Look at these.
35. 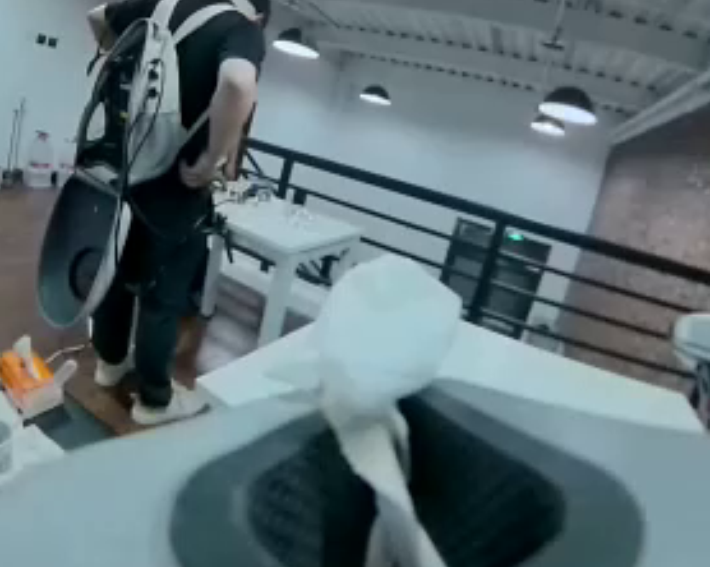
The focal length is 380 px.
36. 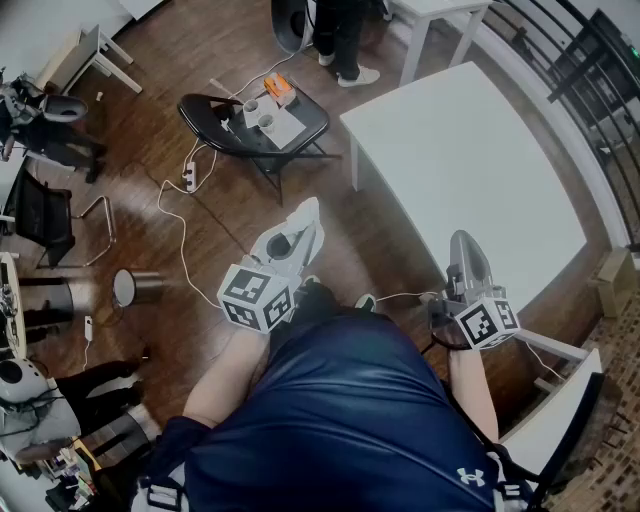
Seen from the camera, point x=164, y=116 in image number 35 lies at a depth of 84.8 centimeters.
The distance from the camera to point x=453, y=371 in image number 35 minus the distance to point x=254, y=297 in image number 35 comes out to -176.1 centimeters.
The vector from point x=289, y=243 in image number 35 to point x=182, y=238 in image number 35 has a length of 32.0 centimeters.
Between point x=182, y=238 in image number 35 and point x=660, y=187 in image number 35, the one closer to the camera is point x=182, y=238 in image number 35.
